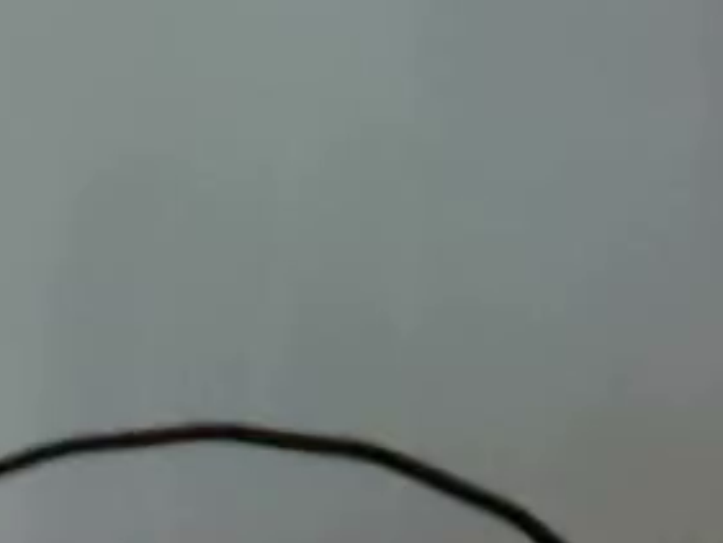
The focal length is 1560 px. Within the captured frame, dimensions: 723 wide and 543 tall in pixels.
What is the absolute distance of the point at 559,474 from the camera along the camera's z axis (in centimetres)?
16.5

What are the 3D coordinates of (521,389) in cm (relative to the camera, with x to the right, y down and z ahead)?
(1.7, 1.2, 16.7)

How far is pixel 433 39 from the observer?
0.568 ft

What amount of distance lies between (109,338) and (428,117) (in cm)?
4.4

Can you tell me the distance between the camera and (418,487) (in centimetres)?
16.8

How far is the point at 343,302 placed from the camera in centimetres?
17.2

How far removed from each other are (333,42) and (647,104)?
3.5 cm

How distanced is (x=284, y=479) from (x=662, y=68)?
5.9 cm

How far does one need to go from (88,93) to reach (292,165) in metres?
0.026

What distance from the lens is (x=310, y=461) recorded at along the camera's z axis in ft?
0.560

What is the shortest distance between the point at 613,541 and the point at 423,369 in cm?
2.6

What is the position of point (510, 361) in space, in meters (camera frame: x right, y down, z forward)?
(0.016, 0.009, 0.168)

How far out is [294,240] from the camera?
17.4 centimetres

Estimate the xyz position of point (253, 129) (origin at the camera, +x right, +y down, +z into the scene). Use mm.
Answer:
(-12, -16, 176)

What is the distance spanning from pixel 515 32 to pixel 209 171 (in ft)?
0.121

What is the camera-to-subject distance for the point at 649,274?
6.53 inches

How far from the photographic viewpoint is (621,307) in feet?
0.545

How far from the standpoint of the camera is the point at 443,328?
169mm
